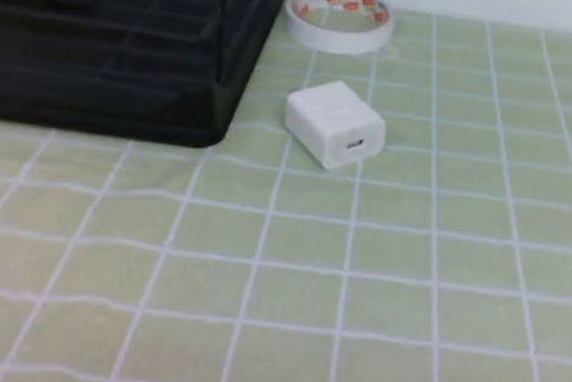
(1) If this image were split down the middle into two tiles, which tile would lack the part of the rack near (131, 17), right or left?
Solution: right
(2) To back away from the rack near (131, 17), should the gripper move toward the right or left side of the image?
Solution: right
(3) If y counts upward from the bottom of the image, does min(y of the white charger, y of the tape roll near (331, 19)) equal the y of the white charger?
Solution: yes
